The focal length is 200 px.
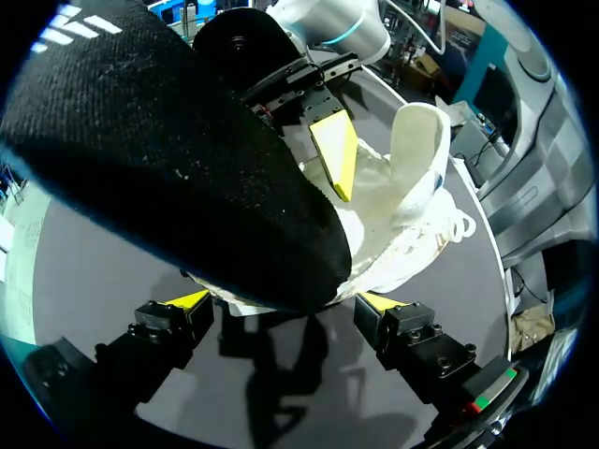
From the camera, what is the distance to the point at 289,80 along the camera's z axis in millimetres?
108

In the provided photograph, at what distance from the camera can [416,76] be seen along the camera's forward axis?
207.4 cm

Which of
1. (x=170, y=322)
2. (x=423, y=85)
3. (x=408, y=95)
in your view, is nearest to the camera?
(x=170, y=322)

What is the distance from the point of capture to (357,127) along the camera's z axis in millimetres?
319

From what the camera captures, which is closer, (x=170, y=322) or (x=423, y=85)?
(x=170, y=322)

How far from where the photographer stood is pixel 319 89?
0.362 feet

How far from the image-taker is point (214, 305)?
0.557 feet

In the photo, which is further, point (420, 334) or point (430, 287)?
point (430, 287)

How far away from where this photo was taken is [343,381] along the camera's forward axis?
0.472ft

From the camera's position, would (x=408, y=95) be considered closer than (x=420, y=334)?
No

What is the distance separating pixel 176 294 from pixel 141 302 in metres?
0.050

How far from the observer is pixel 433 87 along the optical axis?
6.986 feet

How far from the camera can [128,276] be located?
16.7 cm

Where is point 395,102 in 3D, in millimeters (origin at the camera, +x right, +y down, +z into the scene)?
(282, -335, 417)

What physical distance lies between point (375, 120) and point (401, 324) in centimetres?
40.0

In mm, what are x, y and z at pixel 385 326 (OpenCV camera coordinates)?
(42, 47, 74)

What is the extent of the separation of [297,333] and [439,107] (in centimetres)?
230.3

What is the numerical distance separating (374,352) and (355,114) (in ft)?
1.312

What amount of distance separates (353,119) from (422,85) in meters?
3.450

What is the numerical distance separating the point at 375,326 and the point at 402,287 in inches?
5.59

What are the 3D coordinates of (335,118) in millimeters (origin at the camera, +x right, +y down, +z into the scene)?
(25, -63, 105)

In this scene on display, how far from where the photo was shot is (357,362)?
0.153 m

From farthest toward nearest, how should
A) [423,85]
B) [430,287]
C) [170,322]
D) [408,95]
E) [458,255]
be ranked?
[423,85] > [408,95] > [458,255] > [430,287] > [170,322]
